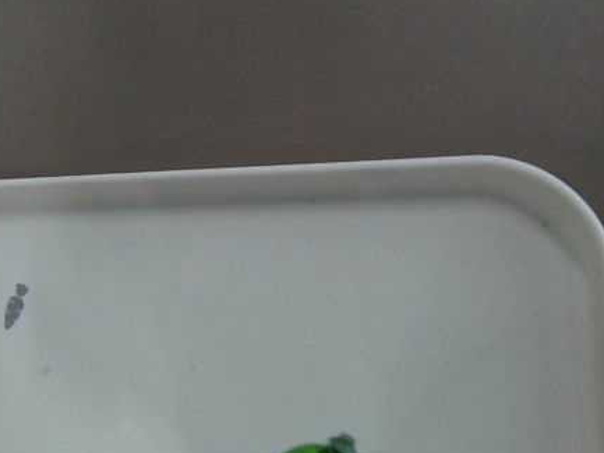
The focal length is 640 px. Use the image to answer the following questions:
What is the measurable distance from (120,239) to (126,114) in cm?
4.6

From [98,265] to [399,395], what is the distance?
4.38 inches

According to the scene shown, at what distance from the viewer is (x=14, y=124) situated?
0.243m

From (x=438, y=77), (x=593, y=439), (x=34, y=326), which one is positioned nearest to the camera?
(x=593, y=439)

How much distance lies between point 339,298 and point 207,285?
0.045 metres

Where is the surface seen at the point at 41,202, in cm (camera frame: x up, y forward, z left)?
(0.9, 23.3, 9.7)

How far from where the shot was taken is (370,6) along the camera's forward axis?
8.41 inches

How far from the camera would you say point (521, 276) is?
193mm

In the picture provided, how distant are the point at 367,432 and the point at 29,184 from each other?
146 millimetres

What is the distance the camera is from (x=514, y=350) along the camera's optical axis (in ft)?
0.628

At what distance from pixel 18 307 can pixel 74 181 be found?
51 mm

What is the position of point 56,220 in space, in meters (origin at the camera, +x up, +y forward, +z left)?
(0.002, 0.232, 0.091)

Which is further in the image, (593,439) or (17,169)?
(17,169)

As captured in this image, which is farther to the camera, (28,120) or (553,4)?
(28,120)

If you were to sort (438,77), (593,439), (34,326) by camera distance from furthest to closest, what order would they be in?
(34,326)
(438,77)
(593,439)

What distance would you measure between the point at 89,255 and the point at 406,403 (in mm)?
118

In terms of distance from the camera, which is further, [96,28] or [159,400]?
[96,28]

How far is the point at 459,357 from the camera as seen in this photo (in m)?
0.195

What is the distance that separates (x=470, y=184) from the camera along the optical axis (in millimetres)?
196

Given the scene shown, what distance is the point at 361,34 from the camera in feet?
0.700

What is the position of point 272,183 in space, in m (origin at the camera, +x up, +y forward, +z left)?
(0.014, 0.210, 0.010)

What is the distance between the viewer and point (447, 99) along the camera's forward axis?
0.205 m

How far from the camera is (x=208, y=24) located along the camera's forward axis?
0.745 feet
